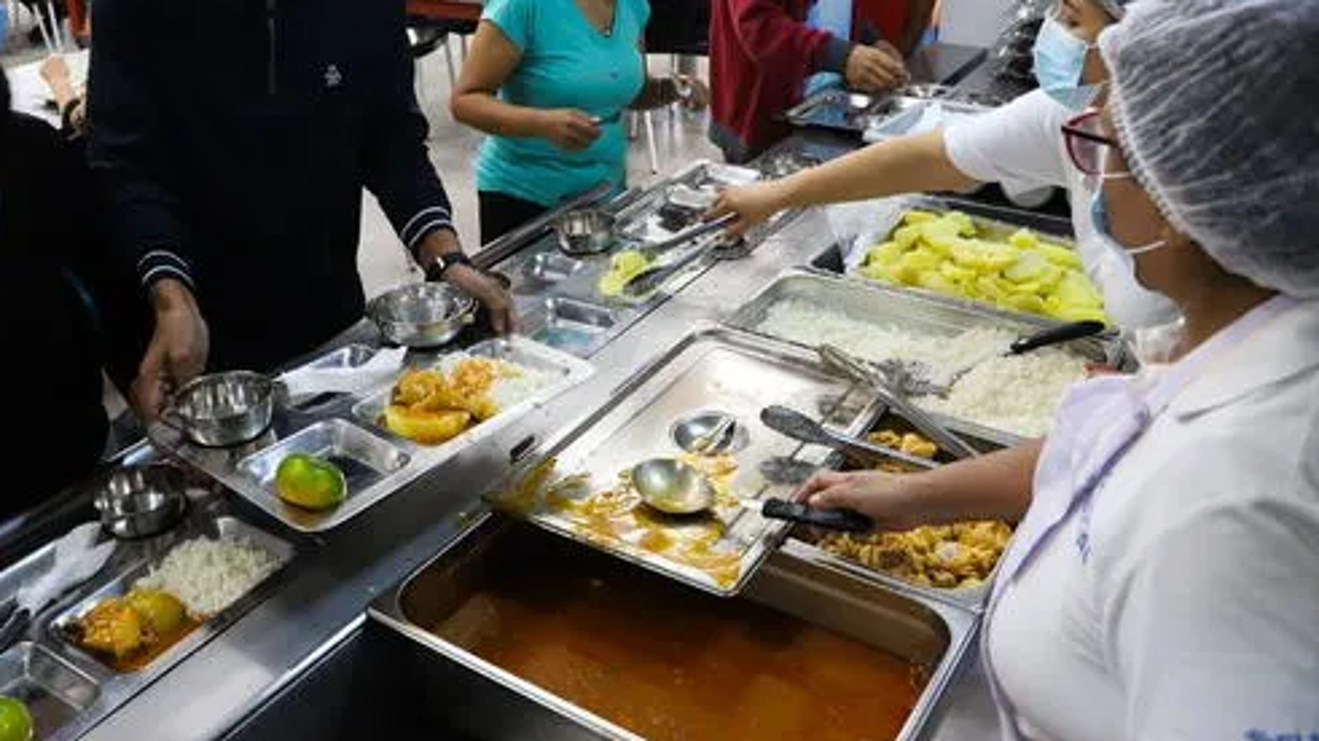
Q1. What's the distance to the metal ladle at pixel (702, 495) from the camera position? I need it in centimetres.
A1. I'd say 123.3 cm.

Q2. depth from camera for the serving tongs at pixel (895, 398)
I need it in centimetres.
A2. 134.6 cm from the camera.

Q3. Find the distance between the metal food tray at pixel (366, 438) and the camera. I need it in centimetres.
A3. Looks like 126.4 cm.

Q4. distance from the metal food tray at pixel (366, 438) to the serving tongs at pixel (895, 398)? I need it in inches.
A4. ~20.1 in

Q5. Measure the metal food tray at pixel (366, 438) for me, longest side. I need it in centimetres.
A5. About 35.9 cm.

